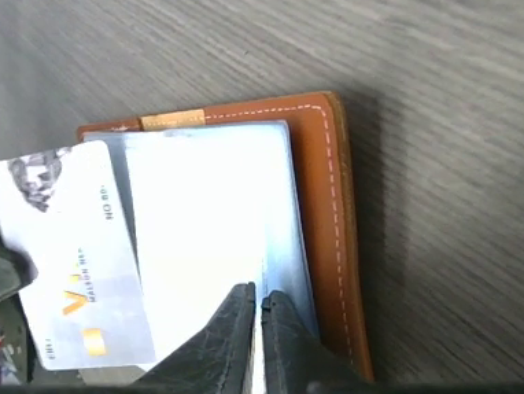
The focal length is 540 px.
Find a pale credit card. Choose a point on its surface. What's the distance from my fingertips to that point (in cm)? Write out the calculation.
Where the fingertips would meet: at (256, 299), depth ≈ 14.9 cm
Pale credit card: at (55, 199), depth ≈ 19.4 cm
Ahead = object depth - fingertip depth = 19.4 - 14.9 = 4.5 cm
Right of the fingertips ≈ -7.4 cm
Down from the fingertips ≈ -3.0 cm
Straight-line distance = √(ahead² + right² + down²) = √(4.5² + (-7.4)² + (-3.0)²) = 9.2 cm
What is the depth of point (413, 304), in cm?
12.3
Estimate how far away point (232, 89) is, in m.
0.16
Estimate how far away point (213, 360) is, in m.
0.09
